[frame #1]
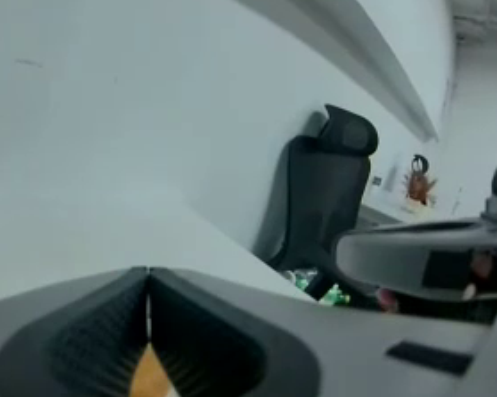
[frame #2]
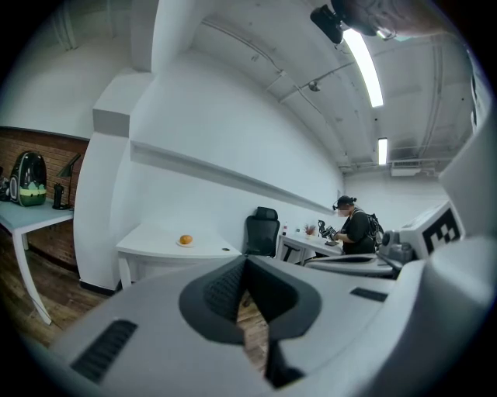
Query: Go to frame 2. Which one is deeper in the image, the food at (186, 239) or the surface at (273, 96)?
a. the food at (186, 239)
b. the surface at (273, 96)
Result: b
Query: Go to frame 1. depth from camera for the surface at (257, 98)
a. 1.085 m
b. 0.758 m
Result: b
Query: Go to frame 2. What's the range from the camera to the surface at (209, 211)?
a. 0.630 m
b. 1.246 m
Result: b
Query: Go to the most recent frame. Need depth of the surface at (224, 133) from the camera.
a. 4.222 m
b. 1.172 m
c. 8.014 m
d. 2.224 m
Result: b
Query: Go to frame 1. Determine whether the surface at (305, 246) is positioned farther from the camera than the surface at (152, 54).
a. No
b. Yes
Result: b
